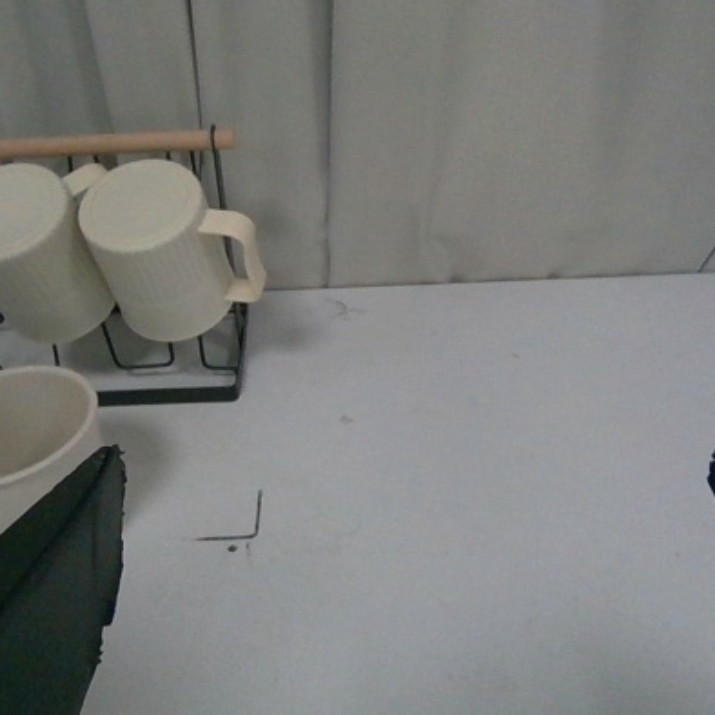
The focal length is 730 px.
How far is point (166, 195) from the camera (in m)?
0.432
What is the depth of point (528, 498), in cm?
43.8
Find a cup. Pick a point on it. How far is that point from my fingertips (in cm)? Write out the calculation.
Where the fingertips would meet: at (388, 450), depth ≈ 10.0 cm
Cup: at (151, 225), depth ≈ 42.0 cm
Forward = object depth - fingertip depth = 42.0 - 10.0 = 32.0 cm
Right of the fingertips ≈ -11.2 cm
Down from the fingertips ≈ -5.9 cm
Total distance = sqrt(forward^2 + right^2 + down^2) = sqrt(32.0^2 + (-11.2)^2 + (-5.9)^2) = 34.4 cm
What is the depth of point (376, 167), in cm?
56.6
